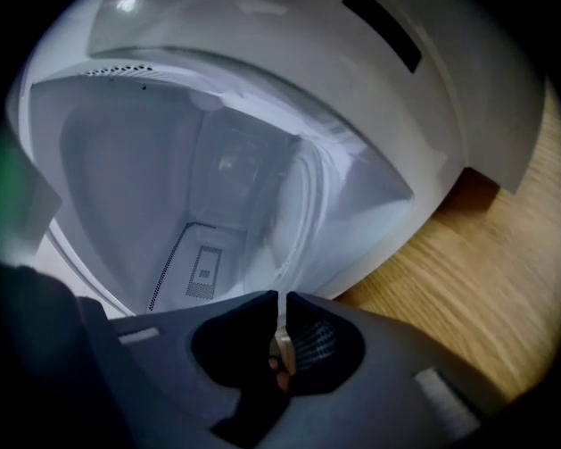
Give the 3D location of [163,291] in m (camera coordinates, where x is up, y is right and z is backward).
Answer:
(-0.131, -0.229, -0.198)

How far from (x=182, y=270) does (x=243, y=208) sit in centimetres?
21.7

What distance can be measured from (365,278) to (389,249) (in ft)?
0.168

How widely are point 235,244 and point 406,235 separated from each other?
0.394 m

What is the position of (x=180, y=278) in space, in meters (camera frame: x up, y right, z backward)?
(-0.118, -0.217, -0.242)

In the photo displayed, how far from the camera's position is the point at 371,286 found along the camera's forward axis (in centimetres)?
10.1

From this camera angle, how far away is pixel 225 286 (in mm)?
291

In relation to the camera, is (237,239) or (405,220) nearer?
(405,220)

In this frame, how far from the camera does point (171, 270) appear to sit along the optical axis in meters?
0.239

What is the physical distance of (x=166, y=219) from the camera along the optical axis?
25.9 centimetres

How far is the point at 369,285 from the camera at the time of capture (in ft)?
0.338

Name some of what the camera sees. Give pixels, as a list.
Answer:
- perforated vent panel (202, 270)

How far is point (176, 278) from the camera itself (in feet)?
0.769

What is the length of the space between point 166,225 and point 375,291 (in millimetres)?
390

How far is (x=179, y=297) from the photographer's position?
214 mm

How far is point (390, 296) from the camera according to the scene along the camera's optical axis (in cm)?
8.3
